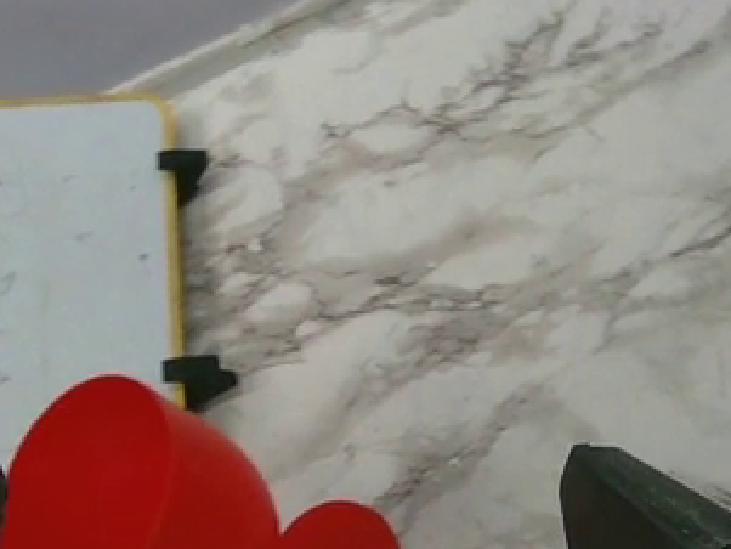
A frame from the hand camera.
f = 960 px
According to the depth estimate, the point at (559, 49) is 518 mm from the camera.
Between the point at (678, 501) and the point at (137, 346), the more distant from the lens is the point at (137, 346).
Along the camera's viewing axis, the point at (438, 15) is 573 mm out.
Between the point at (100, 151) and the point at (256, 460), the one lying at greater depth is the point at (100, 151).
